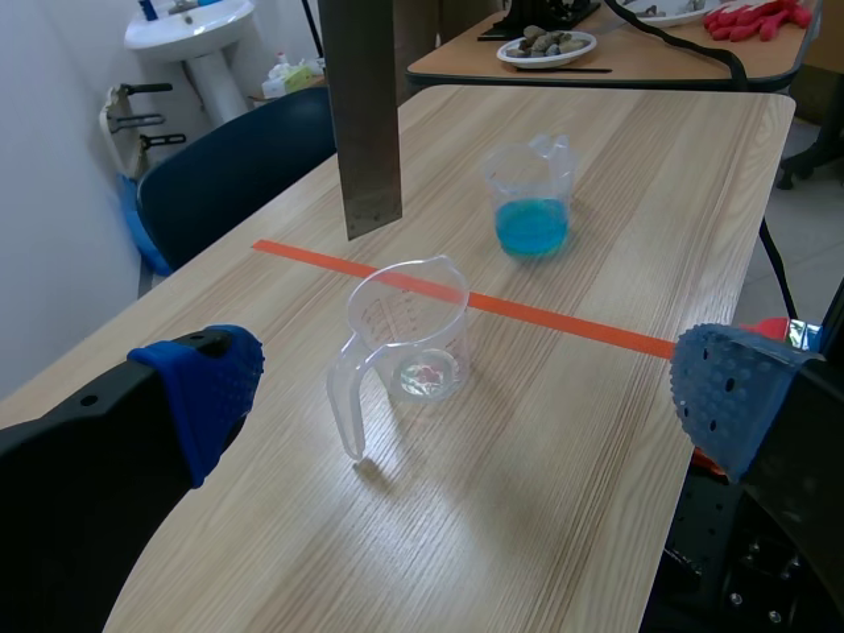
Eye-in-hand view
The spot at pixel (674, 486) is 0.0 inches above the tabletop.
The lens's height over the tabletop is 12.8 inches.
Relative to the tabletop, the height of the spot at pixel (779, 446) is 9.8 inches.
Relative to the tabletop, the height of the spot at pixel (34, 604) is 10.5 inches.
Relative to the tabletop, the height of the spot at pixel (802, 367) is 10.3 inches.
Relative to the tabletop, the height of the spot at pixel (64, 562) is 10.4 inches.
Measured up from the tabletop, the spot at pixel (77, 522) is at 10.5 inches.
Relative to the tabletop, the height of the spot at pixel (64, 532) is 10.5 inches.
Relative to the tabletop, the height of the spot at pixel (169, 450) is 10.2 inches.
